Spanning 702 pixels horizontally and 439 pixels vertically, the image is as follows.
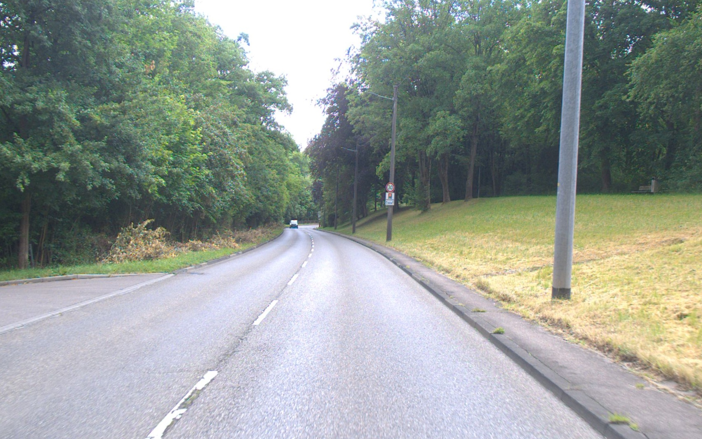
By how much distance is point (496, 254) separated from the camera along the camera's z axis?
2102 cm

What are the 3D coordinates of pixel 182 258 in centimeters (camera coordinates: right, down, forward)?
(-562, 125, 2238)

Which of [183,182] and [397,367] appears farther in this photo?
[183,182]

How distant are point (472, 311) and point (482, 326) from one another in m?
1.34

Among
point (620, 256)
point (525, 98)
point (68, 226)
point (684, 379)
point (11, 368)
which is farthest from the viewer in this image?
point (525, 98)

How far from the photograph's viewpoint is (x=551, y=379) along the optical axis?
6380mm

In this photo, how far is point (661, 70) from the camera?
3019cm

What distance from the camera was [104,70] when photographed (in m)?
19.7

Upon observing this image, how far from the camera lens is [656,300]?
979 cm

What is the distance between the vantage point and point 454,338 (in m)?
8.89

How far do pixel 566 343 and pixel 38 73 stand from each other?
17.6m

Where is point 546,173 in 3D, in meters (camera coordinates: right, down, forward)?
(19.11, -4.29, 64.33)

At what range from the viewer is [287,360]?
24.5 feet

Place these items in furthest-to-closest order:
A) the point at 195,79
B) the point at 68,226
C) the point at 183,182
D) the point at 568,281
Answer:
the point at 195,79
the point at 183,182
the point at 68,226
the point at 568,281

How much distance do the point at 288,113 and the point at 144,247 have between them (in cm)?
5626

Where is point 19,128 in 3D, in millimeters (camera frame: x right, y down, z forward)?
(-9140, -2398, 18614)

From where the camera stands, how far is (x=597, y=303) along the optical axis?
398 inches

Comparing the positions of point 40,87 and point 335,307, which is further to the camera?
point 40,87

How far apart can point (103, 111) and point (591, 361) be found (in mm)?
15574

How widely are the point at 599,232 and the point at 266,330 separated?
50.5 feet

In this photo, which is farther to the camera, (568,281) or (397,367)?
(568,281)

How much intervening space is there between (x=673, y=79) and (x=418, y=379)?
27.4 meters

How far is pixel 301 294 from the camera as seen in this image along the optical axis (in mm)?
13981
